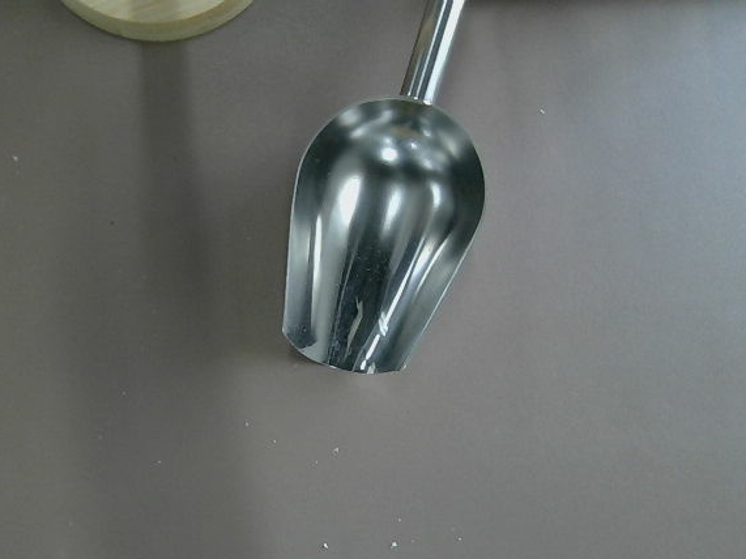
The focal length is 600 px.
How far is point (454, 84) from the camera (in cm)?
34.9
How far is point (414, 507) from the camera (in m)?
0.35
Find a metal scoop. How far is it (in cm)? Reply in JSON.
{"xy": [389, 183], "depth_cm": 32.1}
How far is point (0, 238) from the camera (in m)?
0.34
